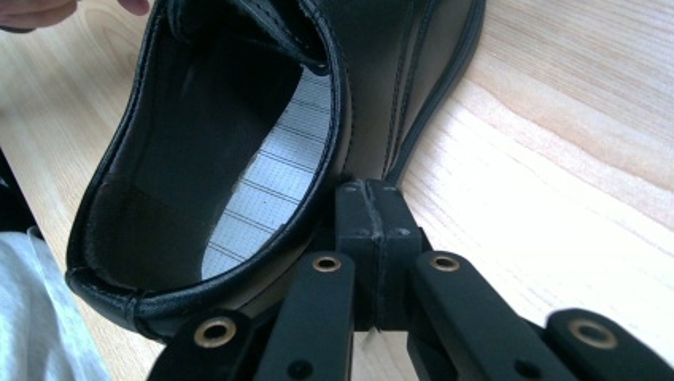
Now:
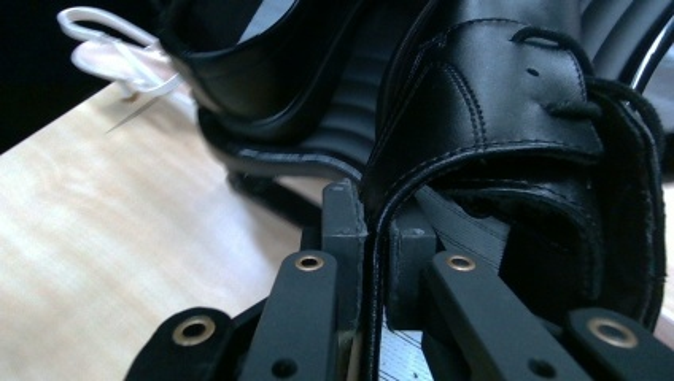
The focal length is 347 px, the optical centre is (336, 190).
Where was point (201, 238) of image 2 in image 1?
out of view
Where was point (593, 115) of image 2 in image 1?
moved
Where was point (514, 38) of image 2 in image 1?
out of view
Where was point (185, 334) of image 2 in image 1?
on the gripper
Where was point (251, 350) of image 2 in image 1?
on the gripper
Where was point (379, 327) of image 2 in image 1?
on the gripper
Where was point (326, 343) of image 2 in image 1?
on the gripper
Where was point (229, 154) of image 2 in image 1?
out of view
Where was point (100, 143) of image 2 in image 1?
out of view
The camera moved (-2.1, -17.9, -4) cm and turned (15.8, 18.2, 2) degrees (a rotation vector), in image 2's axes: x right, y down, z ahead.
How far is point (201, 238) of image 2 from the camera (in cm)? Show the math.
Match in image 1: out of view, so can't triangulate
Depth ≈ 32.2 cm
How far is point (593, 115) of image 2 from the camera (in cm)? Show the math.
Match in image 1: it moved, so can't triangulate
Depth ≈ 8.7 cm
